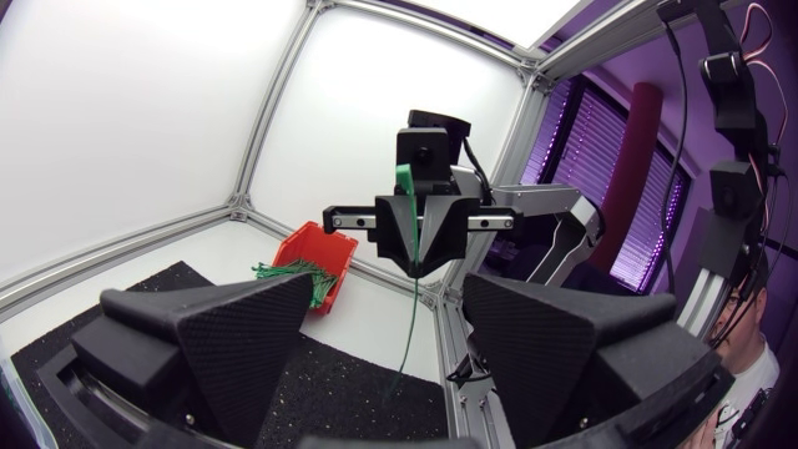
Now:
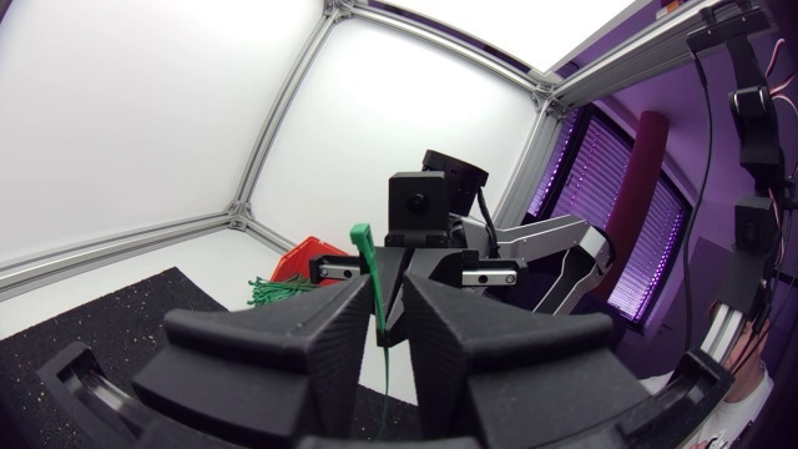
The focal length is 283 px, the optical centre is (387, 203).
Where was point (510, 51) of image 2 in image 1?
[492, 30]
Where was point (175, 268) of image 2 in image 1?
[181, 262]
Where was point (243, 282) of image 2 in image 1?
[247, 269]
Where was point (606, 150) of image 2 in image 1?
[601, 122]
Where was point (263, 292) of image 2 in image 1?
[266, 276]
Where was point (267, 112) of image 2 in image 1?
[259, 105]
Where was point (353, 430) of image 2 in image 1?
[356, 403]
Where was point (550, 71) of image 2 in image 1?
[533, 47]
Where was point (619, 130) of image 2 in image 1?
[612, 102]
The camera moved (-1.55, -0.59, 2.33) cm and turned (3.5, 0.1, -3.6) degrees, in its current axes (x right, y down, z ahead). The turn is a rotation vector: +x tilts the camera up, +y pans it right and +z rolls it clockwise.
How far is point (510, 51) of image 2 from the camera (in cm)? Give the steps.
In image 1: (492, 30)
Lens distortion: too large to triangulate
Estimated depth ≈ 62.7 cm
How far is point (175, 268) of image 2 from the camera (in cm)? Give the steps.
In image 1: (181, 262)
Lens distortion: too large to triangulate
Estimated depth ≈ 43.6 cm
